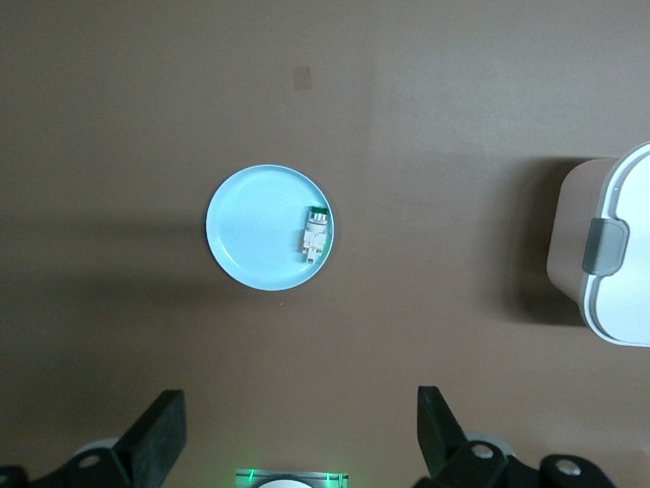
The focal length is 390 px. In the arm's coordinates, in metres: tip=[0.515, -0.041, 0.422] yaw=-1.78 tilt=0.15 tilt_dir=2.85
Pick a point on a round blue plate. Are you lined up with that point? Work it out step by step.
Round blue plate: pixel (256, 219)
Spot straight below the gripper: (324, 225)
Offset right in the picture ≈ -0.101 m
Offset up in the picture ≈ 0.006 m
Picture right, in the arm's axes = (cos(yaw), sin(yaw)) = (cos(-1.78), sin(-1.78)) = (-0.208, -0.978)
Picture up, in the arm's axes = (-sin(yaw), cos(yaw)) = (0.978, -0.208)
Move = offset right * picture right + offset up * picture up = -0.101 * (-0.208, -0.978) + 0.006 * (0.978, -0.208) = (0.027, 0.098) m
Goal = tip + move = (0.515, -0.041) + (0.027, 0.098) = (0.542, 0.057) m
Length of the move = sqrt(0.027^2 + 0.098^2) = 0.102 m
Lined up (within 0.02 m)? 0.102 >= 0.02, so no
